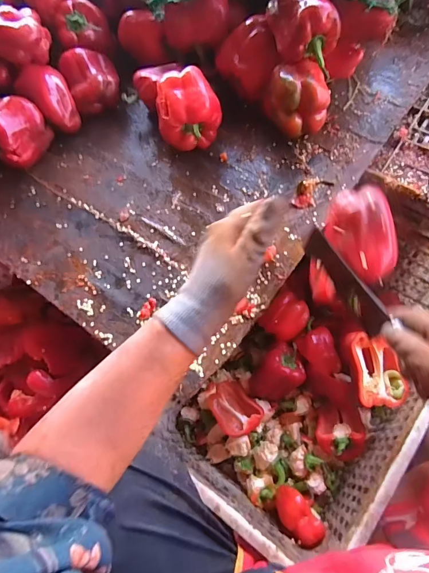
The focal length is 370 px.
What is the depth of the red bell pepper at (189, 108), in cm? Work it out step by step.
Endpoints: (188, 65), (188, 151)
Physical size ≈ 13.3 cm
Size in pixels = 151 - 65 = 86 px
Depth = focal length × physical size / size in pixels = 370 × 13.3 / 86 = 57.2 cm
